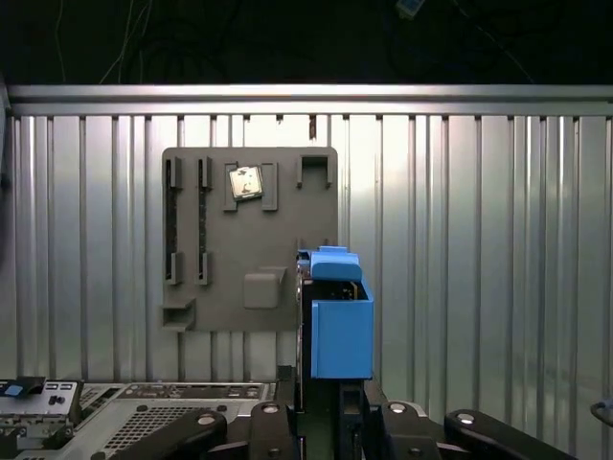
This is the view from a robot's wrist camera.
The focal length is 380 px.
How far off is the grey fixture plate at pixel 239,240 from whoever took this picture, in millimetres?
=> 446 mm
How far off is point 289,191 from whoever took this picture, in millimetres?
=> 445 mm
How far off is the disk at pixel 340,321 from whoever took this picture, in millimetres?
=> 118 mm
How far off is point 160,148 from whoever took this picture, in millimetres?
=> 454 mm
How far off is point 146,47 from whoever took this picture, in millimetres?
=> 1275 mm
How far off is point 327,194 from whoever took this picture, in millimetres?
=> 448 mm
